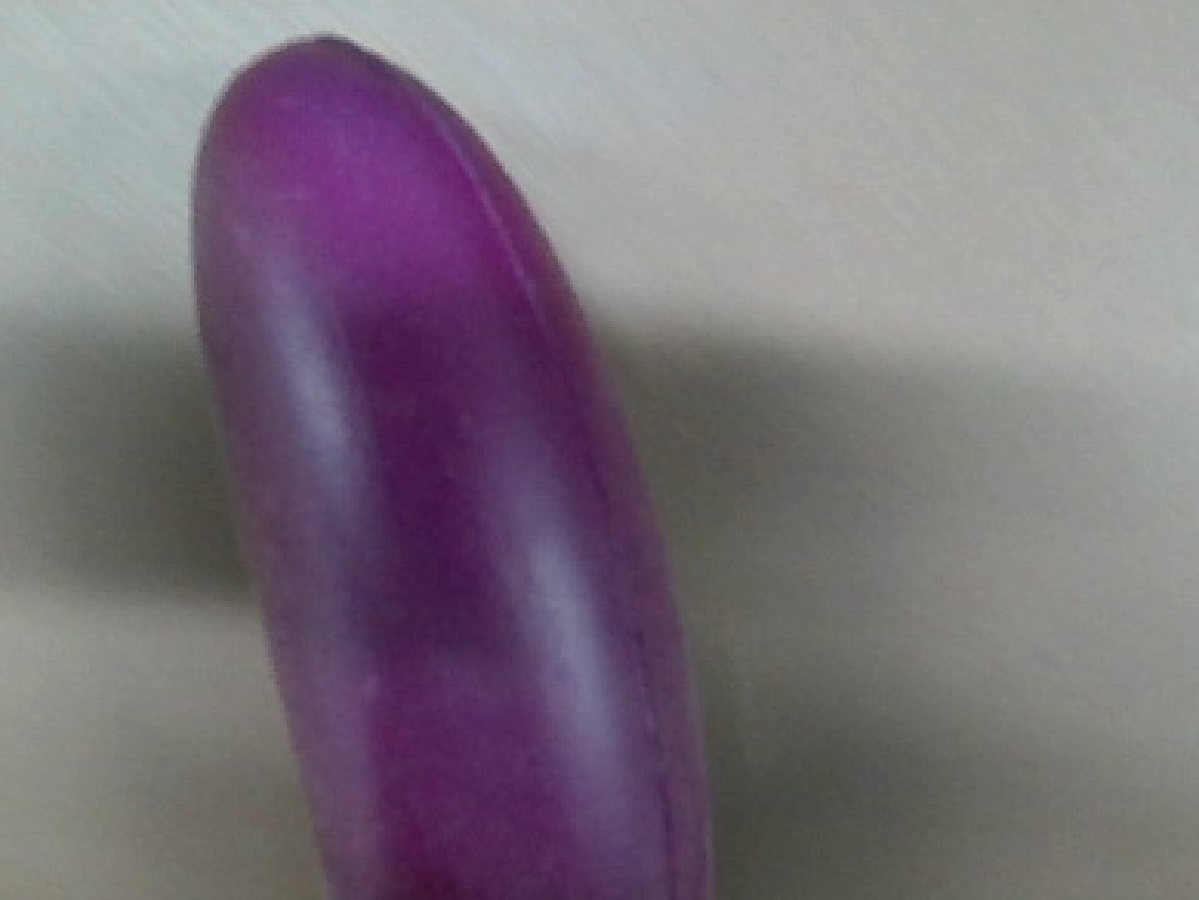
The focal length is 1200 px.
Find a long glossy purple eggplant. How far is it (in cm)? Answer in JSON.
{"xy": [454, 547], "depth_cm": 10.0}
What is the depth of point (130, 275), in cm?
12.7
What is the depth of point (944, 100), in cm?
13.6
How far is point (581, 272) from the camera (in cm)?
13.5
